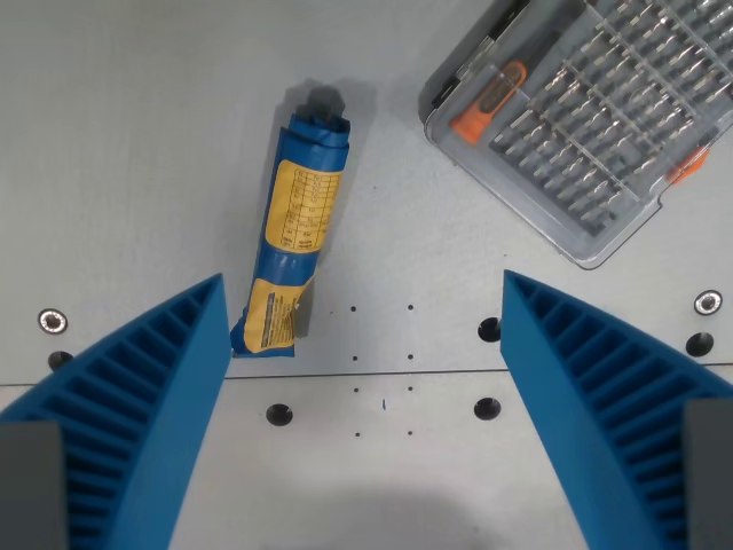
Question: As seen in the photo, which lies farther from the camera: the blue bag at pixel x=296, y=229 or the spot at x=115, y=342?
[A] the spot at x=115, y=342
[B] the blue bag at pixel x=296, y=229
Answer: [B] the blue bag at pixel x=296, y=229

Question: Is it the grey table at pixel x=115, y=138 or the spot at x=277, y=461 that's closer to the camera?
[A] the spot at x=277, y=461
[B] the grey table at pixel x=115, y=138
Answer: [B] the grey table at pixel x=115, y=138

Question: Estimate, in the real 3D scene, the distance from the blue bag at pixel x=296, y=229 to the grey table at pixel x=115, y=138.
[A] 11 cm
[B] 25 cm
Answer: [A] 11 cm

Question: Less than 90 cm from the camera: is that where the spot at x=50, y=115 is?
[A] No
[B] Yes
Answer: [B] Yes

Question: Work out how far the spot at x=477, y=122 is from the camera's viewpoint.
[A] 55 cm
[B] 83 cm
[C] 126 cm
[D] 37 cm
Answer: [D] 37 cm

